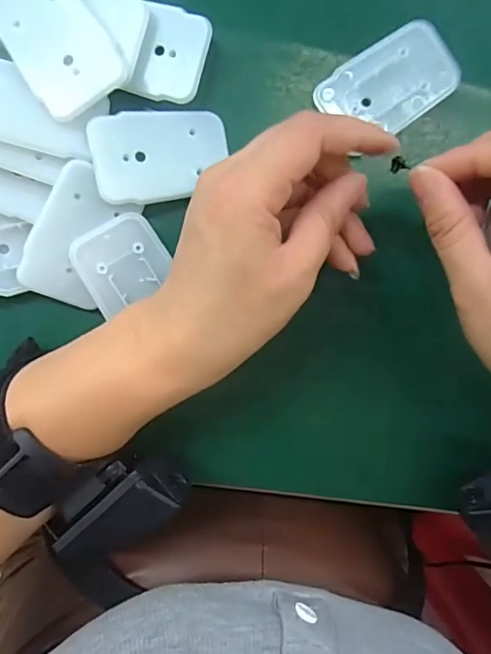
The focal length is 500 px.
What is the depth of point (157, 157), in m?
0.248
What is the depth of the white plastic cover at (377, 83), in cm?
26.5
